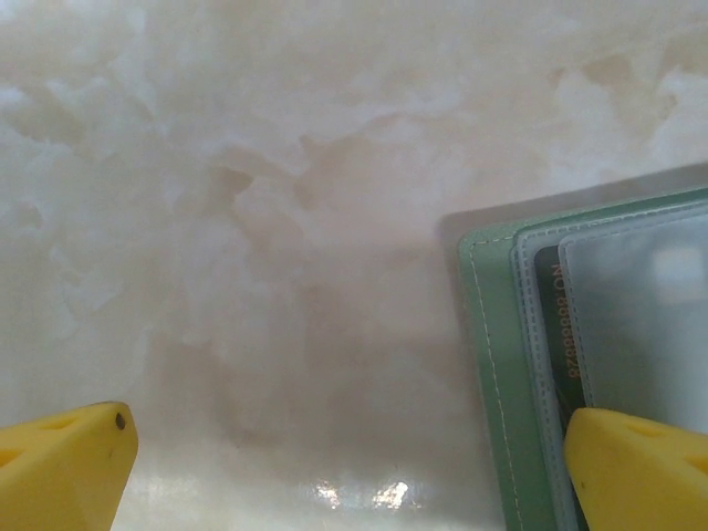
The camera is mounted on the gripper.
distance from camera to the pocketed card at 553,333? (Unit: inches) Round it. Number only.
4
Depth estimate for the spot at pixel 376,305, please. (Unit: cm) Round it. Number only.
11
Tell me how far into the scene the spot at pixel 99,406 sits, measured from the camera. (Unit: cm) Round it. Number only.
9
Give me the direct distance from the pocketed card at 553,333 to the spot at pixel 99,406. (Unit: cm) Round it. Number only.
10
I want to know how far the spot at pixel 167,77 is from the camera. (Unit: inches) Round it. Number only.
5
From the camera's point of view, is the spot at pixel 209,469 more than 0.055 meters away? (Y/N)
Y.
